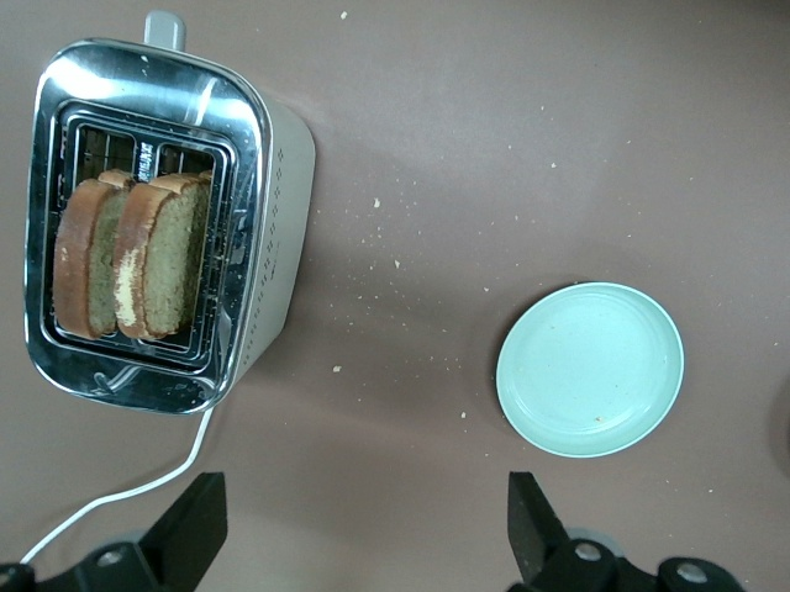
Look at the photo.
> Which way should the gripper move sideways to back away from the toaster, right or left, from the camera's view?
right
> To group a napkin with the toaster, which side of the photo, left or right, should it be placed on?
left
